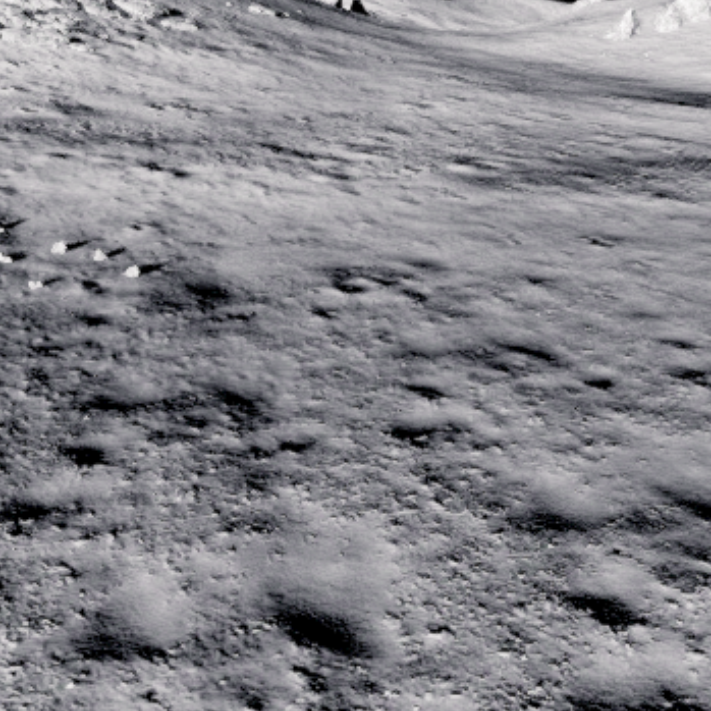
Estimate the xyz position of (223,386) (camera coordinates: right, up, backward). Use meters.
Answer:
(-1.71, -0.48, -9.09)

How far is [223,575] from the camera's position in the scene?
5814 millimetres

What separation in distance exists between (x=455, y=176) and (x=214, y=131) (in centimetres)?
1046

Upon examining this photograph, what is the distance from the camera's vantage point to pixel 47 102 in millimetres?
29539

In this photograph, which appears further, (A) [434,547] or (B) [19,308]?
(B) [19,308]

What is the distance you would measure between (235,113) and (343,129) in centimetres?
503

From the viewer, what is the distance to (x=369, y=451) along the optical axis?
7.46 meters

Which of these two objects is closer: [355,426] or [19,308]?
[355,426]

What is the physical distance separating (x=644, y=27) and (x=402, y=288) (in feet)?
224

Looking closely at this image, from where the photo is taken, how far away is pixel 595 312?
10782mm

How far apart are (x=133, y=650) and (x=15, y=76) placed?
33.6 metres

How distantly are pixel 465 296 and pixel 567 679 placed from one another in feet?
26.3

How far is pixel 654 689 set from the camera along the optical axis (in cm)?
430

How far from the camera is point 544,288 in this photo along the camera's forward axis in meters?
11.9

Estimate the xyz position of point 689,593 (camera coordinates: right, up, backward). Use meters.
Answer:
(2.91, -2.07, -5.10)

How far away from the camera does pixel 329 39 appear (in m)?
50.4

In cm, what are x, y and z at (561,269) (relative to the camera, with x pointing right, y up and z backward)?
(409, 162, -1276)

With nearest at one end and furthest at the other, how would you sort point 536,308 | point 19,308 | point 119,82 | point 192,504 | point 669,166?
1. point 192,504
2. point 536,308
3. point 19,308
4. point 669,166
5. point 119,82

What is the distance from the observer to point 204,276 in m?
13.2

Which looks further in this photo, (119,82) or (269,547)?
(119,82)

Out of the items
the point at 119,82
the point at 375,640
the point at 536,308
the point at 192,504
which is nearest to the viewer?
the point at 375,640

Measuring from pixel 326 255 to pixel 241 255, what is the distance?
1.73 meters

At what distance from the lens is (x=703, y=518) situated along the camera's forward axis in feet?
19.6
